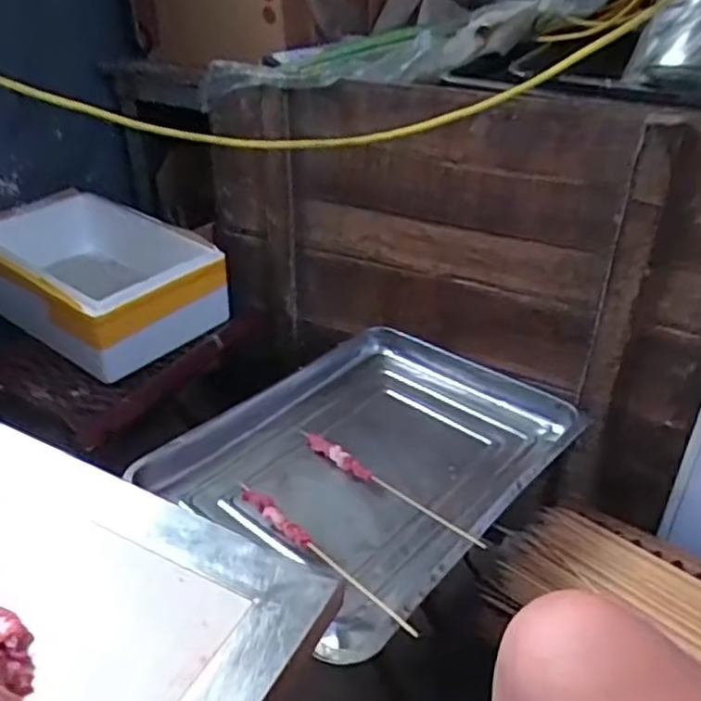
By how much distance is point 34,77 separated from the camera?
1.150 meters

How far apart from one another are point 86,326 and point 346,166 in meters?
0.409

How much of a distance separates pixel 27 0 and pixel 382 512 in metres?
0.941

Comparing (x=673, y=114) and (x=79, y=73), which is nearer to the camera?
(x=673, y=114)

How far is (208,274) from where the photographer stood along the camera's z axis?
1.013m

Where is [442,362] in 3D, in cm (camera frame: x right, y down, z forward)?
(12.4, 1.6, 91.9)

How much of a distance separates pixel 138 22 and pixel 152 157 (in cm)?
21.0

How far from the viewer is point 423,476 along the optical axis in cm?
76.4

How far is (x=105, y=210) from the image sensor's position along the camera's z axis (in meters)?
1.149

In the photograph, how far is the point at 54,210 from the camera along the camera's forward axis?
3.811 feet

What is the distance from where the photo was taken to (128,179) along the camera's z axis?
119.4cm

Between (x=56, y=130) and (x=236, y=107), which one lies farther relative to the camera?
(x=56, y=130)

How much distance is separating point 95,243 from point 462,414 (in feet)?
2.352

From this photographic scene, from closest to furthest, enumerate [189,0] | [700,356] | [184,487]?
1. [184,487]
2. [700,356]
3. [189,0]

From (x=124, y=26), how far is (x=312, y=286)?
0.526 meters

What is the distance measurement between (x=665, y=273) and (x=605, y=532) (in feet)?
1.004

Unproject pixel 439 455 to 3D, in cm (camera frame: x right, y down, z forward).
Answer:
(10.4, 12.4, 80.8)

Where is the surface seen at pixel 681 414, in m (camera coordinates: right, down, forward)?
(0.431, 0.083, 0.896)

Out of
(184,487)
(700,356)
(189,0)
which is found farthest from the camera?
(189,0)

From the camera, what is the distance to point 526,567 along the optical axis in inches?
28.48

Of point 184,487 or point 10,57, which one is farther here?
point 10,57

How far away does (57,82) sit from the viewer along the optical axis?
115.1 centimetres

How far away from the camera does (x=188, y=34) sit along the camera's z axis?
109.3 centimetres
